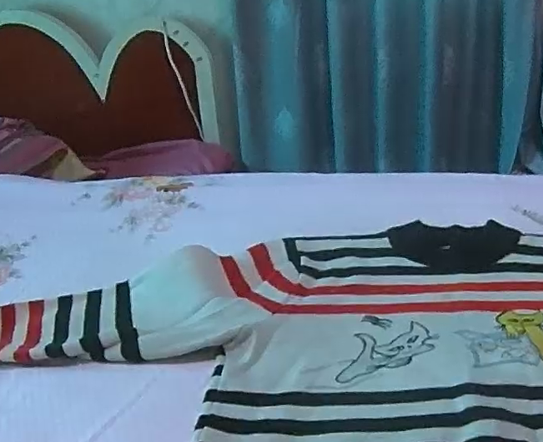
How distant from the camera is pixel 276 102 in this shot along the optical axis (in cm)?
194.2

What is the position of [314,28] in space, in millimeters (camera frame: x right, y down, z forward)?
(113, -586, 1838)

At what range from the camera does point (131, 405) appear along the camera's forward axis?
51.5cm

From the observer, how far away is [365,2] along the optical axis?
5.819ft

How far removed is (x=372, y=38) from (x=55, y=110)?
1.096 metres

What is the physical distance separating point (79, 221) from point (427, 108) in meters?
1.242

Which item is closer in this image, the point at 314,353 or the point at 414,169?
the point at 314,353

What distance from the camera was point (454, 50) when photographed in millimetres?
1763

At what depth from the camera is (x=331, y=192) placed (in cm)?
88.7

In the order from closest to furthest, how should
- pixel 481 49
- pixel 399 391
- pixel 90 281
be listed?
pixel 399 391, pixel 90 281, pixel 481 49

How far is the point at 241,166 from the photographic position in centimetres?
205.8

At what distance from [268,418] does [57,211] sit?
0.586 m

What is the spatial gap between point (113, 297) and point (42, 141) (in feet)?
4.453

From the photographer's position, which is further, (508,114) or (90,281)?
(508,114)

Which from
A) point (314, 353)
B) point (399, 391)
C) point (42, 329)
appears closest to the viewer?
point (399, 391)

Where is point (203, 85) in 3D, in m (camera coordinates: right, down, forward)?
(-0.224, -0.443, 2.000)

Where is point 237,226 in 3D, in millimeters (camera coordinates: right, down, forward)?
(-44, 6, 816)

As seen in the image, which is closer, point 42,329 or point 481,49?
point 42,329

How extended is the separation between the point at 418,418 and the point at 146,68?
177.5 centimetres

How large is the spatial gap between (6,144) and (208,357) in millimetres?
1442

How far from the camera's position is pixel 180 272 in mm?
679

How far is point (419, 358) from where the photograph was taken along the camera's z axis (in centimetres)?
52.1

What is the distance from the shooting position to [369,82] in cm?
185.5
